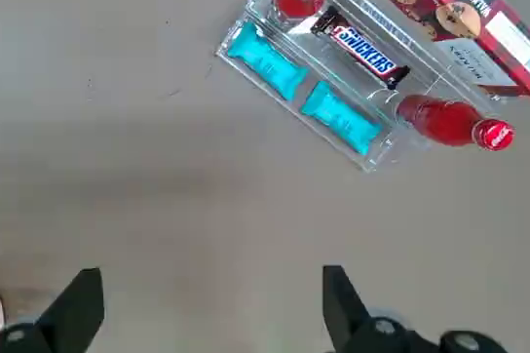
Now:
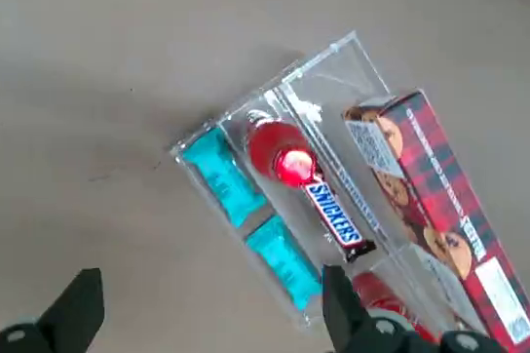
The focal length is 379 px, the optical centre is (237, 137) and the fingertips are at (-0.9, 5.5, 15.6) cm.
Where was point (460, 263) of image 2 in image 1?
[471, 25]
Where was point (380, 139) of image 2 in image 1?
out of view
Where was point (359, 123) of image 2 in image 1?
out of view
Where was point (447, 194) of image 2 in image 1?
out of view
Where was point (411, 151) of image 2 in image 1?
out of view
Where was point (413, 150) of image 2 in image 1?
out of view
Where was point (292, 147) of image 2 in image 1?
out of view
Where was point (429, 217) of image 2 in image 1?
out of view
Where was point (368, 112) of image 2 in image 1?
out of view
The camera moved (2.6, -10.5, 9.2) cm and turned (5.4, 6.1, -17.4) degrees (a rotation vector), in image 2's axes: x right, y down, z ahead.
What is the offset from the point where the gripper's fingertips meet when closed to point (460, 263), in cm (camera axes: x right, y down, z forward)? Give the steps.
Match in image 1: (471, 25)
Lens distortion: small
Without the rotation = (471, 25) rotated by (-5.4, -6.1, 17.4) degrees = (432, 131)
Parallax in y = 131 - 263 = -132 px
Pixels from centre = 131 - 137 = -6 px
Depth = (focal length * move down - pixels from centre * move ahead) / parallax = (379 * (-10.5) - (-6) * 9.2) / (-132) = (-3979.5 - (-55.2)) / (-132) = -3924.3 / (-132) = 29.7 cm
Right of the camera ~ 17.7 cm
Down from the camera ~ 10.0 cm
Offset = (right, down, depth) - fingertips = (17.7, 10.0, 29.7) - (-0.9, 5.5, 15.6) = (18.6, 4.5, 14.1) cm
Would closing now pinch that exact spot? no
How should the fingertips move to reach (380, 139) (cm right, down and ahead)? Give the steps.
Match in image 1: out of view, so can't triangulate
Depth ~ 29.4 cm
Right of the camera = (x - centre x) * depth / focal length = (380 - 237) * 29.4 / 379 = 11.1 cm
Down from the camera = (y - centre y) * depth / focal length = (139 - 137) * 29.4 / 379 = 0.2 cm
Offset = (right, down, depth) - fingertips = (11.1, 0.2, 29.4) - (-0.9, 5.5, 15.6) = (12.0, -5.3, 13.8) cm
Would closing now pinch that exact spot? no
